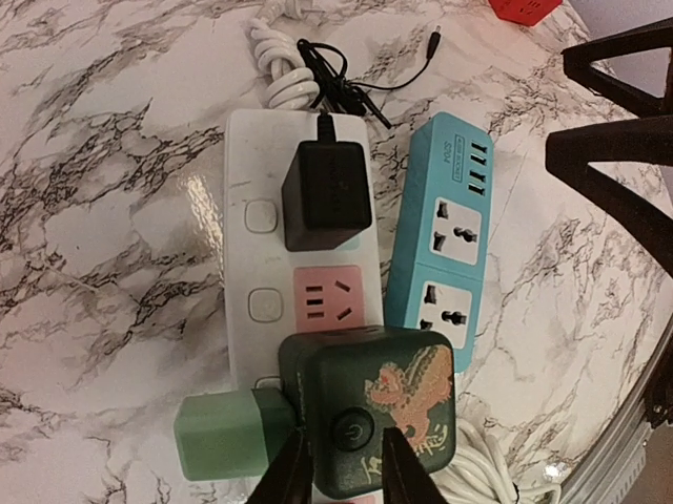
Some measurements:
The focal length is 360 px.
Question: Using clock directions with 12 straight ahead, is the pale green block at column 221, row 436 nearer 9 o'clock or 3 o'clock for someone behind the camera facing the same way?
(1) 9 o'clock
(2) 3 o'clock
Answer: (1)

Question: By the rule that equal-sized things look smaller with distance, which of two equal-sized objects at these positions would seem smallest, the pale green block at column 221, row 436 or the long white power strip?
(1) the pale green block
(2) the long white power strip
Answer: (2)

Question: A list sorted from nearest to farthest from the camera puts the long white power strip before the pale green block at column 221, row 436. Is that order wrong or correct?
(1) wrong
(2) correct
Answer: (1)

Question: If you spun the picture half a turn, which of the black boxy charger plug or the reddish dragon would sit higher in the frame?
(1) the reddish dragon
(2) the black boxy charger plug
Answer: (1)

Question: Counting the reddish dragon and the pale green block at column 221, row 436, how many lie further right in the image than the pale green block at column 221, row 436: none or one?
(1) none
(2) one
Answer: (2)

